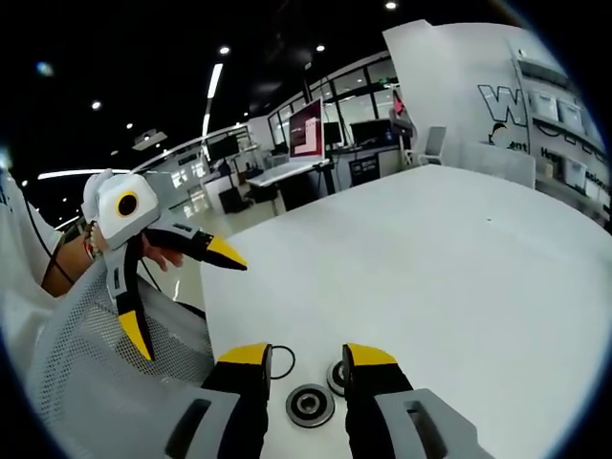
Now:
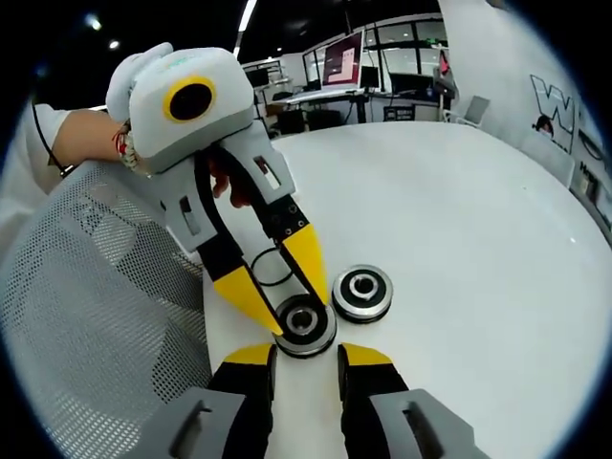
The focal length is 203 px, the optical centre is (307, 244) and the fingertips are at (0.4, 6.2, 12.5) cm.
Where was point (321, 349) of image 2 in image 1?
[326, 419]
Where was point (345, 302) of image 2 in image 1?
[337, 386]
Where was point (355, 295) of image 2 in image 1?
[342, 379]
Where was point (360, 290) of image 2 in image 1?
[345, 374]
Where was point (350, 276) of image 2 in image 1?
[338, 366]
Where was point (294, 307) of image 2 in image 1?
[301, 395]
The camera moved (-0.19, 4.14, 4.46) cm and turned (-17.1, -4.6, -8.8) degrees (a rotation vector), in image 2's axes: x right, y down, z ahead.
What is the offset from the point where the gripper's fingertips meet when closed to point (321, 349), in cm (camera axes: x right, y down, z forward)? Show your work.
Same point in image 1: (326, 419)
Lens distortion: too large to triangulate
Estimated depth ≈ 11.7 cm
Right of the camera ≈ 0.9 cm
Down from the camera ≈ 6.7 cm
From the fingertips = (right, down, depth) - fingertips = (0.9, 6.7, 11.7) - (0.4, 6.2, 12.5) = (0.5, 0.5, -0.8) cm
Would the fingertips close on that exact spot? yes
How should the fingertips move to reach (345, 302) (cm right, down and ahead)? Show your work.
Same point in image 1: (337, 386)
Lens distortion: significant, but it mostly cancels in the depth
Corrected for the turn = (337, 386) rotated by (17.1, 4.6, 8.8) degrees = (333, 314)
Disparity in x = 333 - 345 = -12 px
Pixels from centre = 333 - 307 = 26 px
Depth = (focal length * move right - pixels from centre * move ahead) / disparity = (203 * (-0.19) - 26 * 4.46) / (-12) = (-38.57 - 115.96) / (-12) = -154.53 / (-12) = 12.9 cm
Right of the camera ≈ 2.5 cm
Down from the camera ≈ 3.9 cm
From the fingertips = (right, down, depth) - fingertips = (2.5, 3.9, 12.9) - (0.4, 6.2, 12.5) = (2.1, -2.3, 0.4) cm
Would the fingertips close on that exact spot? no
